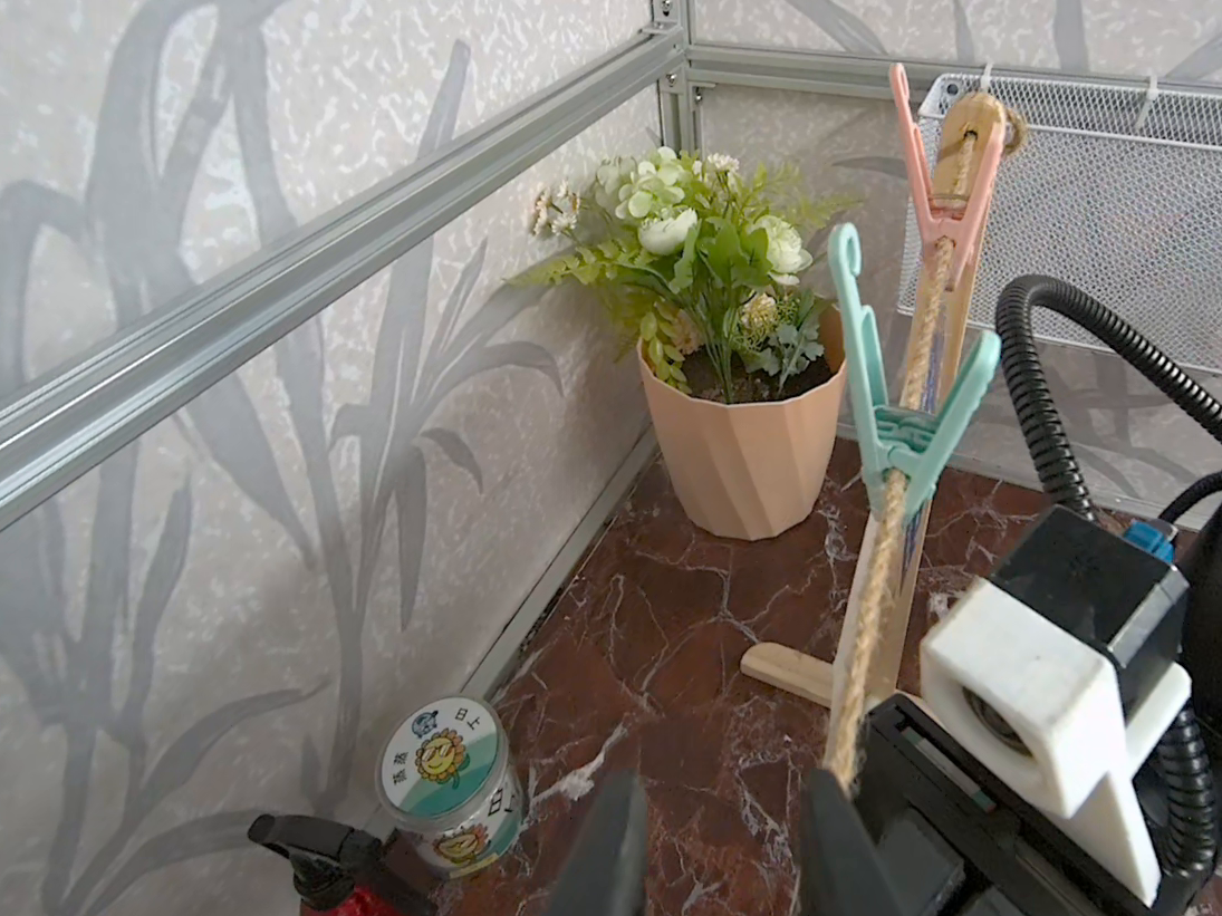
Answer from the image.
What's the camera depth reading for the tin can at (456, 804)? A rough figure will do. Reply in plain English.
It's about 48 centimeters away.
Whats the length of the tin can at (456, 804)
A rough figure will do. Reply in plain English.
It measures roughly 11 centimeters.
